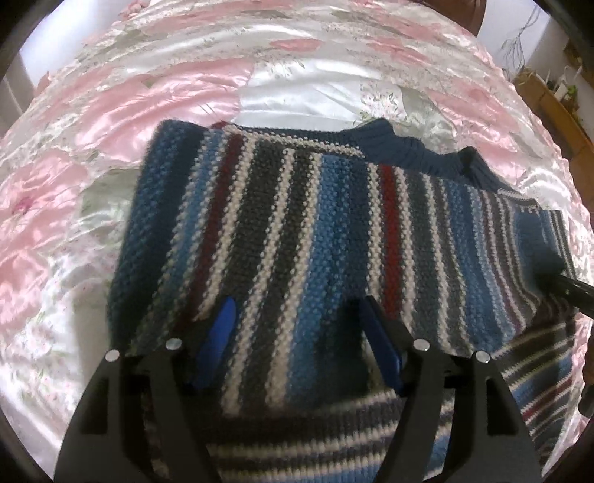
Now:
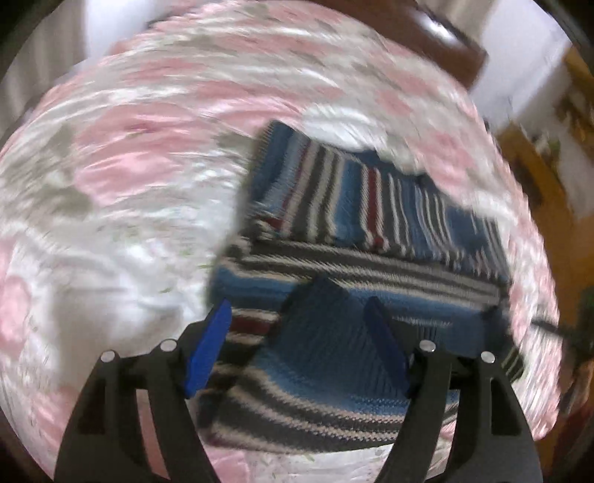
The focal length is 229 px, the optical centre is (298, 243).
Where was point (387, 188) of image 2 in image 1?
[422, 208]
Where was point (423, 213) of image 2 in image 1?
[486, 239]
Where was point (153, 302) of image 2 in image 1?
out of view
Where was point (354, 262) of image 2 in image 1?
[344, 429]
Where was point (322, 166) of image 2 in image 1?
[268, 193]
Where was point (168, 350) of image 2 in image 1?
on the gripper
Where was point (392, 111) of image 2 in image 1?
[398, 59]
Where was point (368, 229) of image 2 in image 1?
hidden
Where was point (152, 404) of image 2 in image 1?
on the gripper
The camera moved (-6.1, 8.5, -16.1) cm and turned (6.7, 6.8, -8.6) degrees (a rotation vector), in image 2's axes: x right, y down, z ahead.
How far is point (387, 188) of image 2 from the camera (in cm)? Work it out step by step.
Match in image 1: (422, 208)
Lens distortion: too large to triangulate
Depth by eye ≈ 30.9 cm
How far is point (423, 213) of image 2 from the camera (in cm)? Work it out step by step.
Match in image 1: (486, 239)
Lens distortion: too large to triangulate
Depth by eye ≈ 31.9 cm
